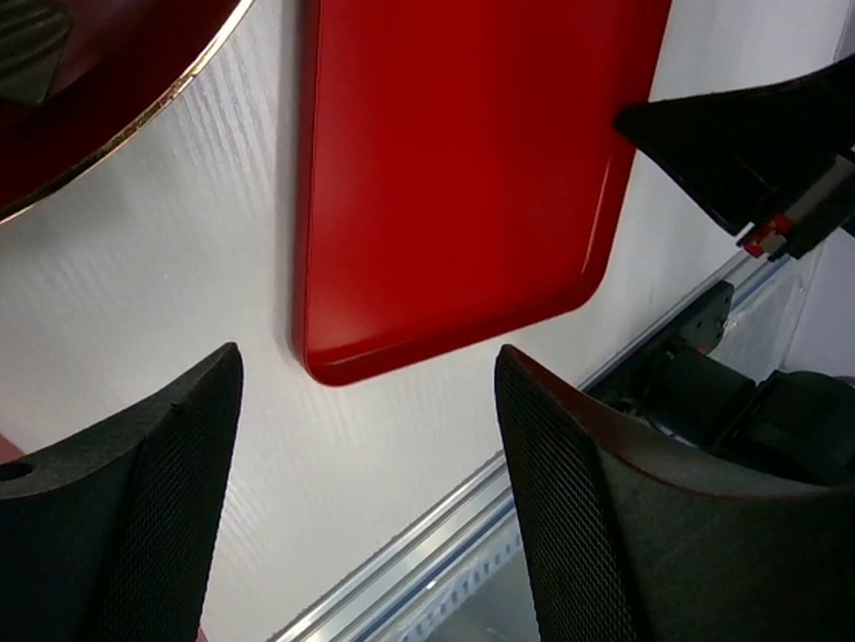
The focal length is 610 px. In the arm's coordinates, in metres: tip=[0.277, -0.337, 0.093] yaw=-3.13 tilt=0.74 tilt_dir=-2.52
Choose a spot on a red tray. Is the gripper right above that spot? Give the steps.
Red tray: pixel (479, 43)
Going straight down, the gripper lands at: (232, 255)
Offset right in the picture ≈ 0.106 m
Offset up in the picture ≈ 0.062 m
Picture right, in the arm's axes = (cos(yaw), sin(yaw)) = (cos(-3.13), sin(-3.13)) = (-1.000, -0.012)
Picture up, in the arm's axes = (-sin(yaw), cos(yaw)) = (0.012, -1.000)
Move = offset right × picture right + offset up × picture up = 0.106 × (-1.000, -0.012) + 0.062 × (0.012, -1.000) = (-0.105, -0.063) m
Target = tip + move = (0.277, -0.337) + (-0.105, -0.063) = (0.172, -0.400) m
Distance to move = √((-0.105)² + (-0.063)²) = 0.122 m
Lined up (within 0.02 m)? 0.122 ≥ 0.02, so no
